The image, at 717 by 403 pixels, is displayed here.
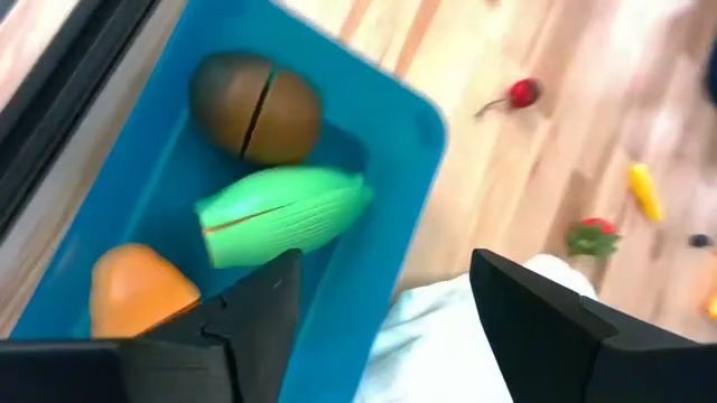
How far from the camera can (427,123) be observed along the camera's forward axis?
18.5 centimetres

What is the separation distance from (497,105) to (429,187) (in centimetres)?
14.6

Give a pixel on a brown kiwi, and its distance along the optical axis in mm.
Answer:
(257, 103), 163 mm

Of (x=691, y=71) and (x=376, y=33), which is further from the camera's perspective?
(x=691, y=71)

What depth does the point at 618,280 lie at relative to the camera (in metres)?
0.348

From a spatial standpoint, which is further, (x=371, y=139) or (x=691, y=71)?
(x=691, y=71)

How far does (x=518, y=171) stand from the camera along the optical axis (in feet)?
0.960

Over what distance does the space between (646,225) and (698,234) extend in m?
0.085

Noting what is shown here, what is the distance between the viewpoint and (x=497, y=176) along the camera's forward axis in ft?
0.931

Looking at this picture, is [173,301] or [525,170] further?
[525,170]

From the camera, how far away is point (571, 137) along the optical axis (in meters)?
0.318

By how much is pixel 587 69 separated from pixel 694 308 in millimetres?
302

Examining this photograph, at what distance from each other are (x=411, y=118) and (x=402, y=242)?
0.212ft

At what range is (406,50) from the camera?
249 mm

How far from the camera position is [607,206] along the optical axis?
0.339 meters

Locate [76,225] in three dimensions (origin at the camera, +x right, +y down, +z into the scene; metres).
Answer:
(-0.097, 0.007, 0.122)

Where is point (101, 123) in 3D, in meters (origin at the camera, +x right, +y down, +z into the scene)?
(-0.129, -0.040, 0.179)

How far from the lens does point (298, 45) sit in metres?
0.165
